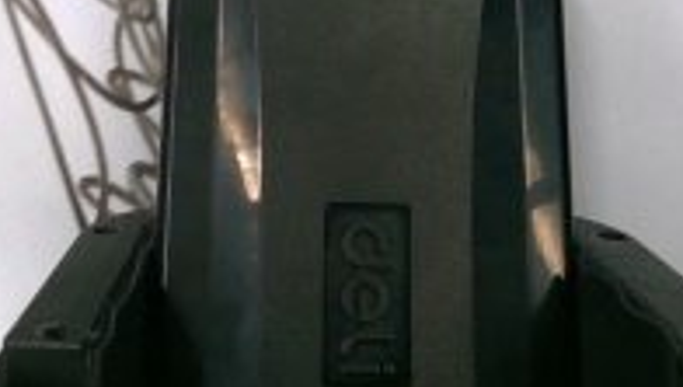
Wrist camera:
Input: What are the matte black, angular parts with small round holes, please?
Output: They appear to be the jaws of the gripper.
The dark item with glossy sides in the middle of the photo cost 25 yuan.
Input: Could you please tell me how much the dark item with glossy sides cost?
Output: The dark item with glossy sides cost 25 yuan.
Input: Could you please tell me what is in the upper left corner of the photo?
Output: Looped thin wire
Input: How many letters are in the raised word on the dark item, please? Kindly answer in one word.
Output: Four
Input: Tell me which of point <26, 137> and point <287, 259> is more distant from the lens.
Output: point <26, 137>
